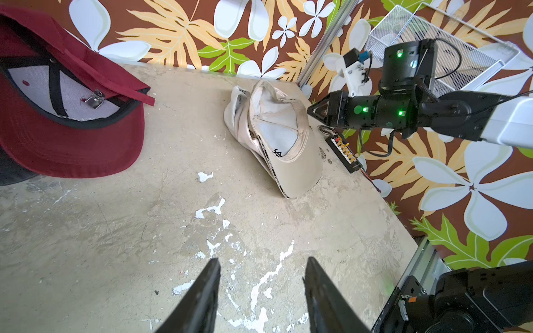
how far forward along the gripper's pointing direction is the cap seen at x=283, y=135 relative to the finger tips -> About 0.414 metres along the axis.
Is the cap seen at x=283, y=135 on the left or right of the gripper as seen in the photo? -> Right, that's it.
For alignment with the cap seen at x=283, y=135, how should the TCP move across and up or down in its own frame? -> Shift 0.052 metres right and 0.074 metres down.
